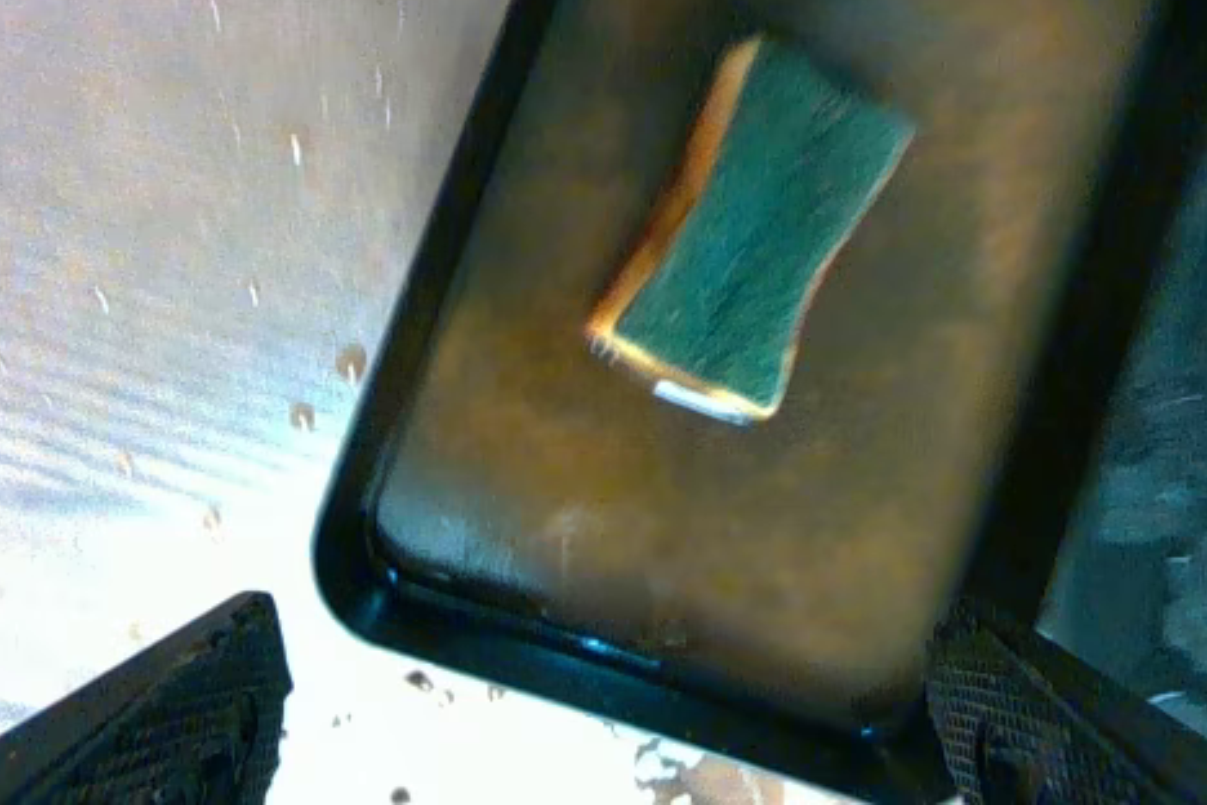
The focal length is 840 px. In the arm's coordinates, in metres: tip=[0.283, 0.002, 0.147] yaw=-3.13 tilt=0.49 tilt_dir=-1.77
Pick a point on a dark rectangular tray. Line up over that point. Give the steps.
Dark rectangular tray: at (715, 692)
Spot straight below the gripper: (549, 469)
Offset right in the picture ≈ 0.051 m
Offset up in the picture ≈ -0.067 m
Picture right, in the arm's axes = (cos(yaw), sin(yaw)) = (cos(-3.13), sin(-3.13)) = (-1.000, -0.012)
Picture up, in the arm's axes = (-sin(yaw), cos(yaw)) = (0.012, -1.000)
Move = offset right · picture right + offset up · picture up = 0.051 · (-1.000, -0.012) + (-0.067) · (0.012, -1.000) = (-0.052, 0.066) m
New position = tip + move = (0.283, 0.002) + (-0.052, 0.066) = (0.231, 0.068) m
Distance to move = √((-0.052)² + 0.066²) = 0.084 m
Already lined up (within 0.02 m)? 0.084 ≥ 0.02, so no
